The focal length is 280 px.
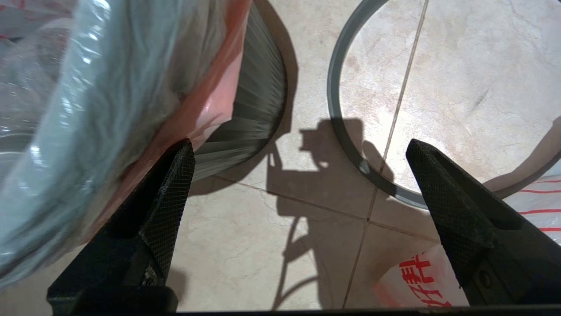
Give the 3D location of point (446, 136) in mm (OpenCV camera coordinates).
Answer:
(174, -23, 295)

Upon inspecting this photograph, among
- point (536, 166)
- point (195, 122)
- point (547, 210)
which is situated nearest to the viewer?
point (195, 122)

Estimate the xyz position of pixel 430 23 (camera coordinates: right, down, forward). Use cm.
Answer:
(15.6, -14.2, 29.3)

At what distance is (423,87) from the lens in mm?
297

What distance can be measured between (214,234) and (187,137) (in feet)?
0.89

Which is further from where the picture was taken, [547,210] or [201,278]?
[201,278]

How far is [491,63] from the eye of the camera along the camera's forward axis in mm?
282

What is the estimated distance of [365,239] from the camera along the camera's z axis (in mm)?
320

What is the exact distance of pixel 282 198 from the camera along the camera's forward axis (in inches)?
13.43

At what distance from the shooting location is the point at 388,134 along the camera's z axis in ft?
1.01

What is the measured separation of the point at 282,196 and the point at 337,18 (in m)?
0.21

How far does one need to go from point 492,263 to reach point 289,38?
0.31m

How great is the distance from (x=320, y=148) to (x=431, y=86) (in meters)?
0.13

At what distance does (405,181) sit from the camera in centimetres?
30.9

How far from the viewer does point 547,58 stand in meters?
0.27

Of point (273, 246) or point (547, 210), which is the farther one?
point (273, 246)

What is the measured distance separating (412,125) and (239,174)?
208 millimetres

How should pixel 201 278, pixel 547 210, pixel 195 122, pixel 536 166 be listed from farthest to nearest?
pixel 201 278 → pixel 536 166 → pixel 547 210 → pixel 195 122

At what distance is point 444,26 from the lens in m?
0.29

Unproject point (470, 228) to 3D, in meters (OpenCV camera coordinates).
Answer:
(0.054, 0.020, 0.080)

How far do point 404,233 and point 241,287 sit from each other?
208 millimetres

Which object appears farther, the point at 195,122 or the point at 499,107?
the point at 499,107

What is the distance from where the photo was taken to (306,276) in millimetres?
336
